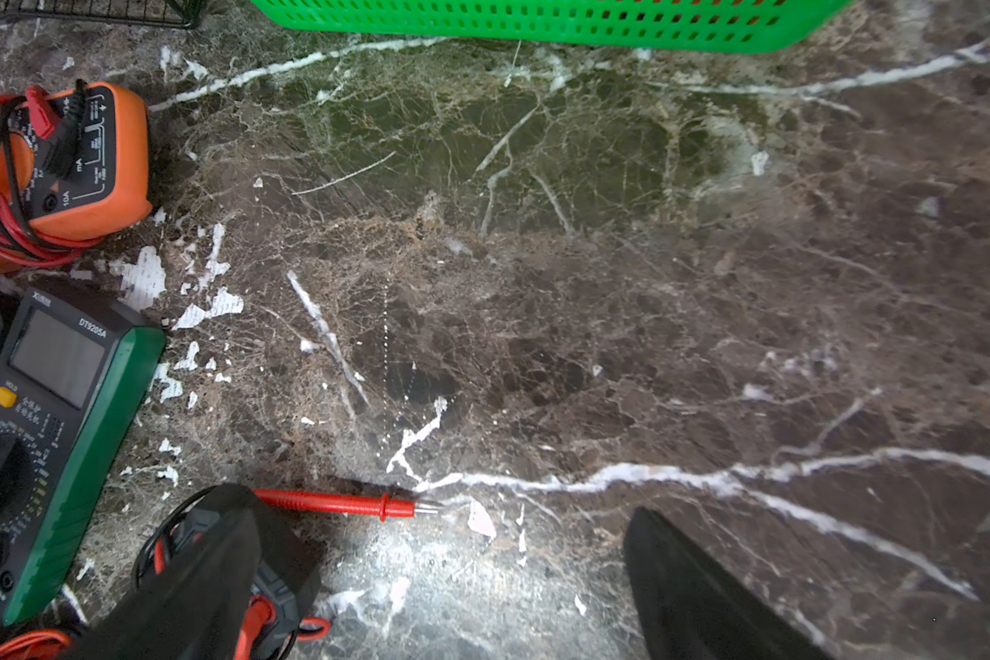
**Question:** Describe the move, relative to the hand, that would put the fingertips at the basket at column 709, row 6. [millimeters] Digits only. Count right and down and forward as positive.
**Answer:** (109, -121, 134)

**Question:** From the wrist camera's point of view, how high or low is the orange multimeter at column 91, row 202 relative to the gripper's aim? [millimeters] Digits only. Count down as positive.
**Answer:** -42

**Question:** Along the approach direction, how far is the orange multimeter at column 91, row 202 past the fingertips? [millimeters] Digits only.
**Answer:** 151

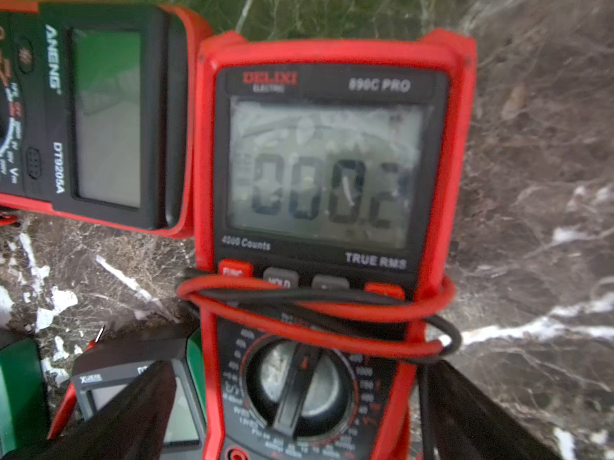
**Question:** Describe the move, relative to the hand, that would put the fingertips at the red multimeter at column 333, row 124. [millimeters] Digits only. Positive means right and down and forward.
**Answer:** (9, -79, 15)

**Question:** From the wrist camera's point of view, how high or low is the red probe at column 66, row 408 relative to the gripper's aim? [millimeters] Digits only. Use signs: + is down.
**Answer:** 97

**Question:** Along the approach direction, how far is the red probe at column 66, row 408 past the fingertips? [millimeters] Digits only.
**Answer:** 45

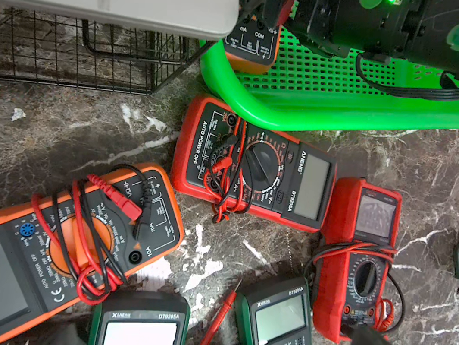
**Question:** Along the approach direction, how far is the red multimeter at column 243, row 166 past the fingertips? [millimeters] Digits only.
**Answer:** 188

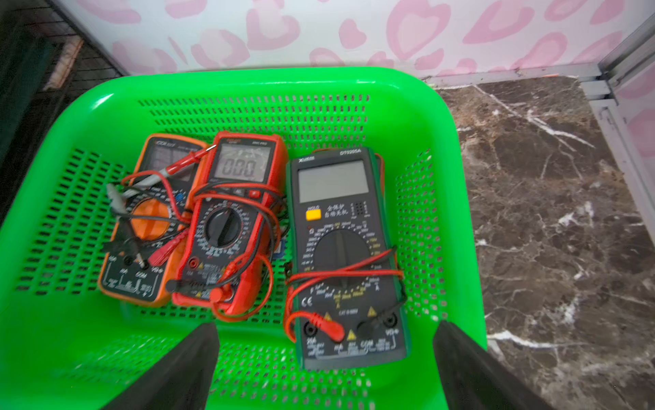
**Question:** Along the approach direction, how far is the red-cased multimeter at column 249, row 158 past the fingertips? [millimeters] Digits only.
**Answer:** 174

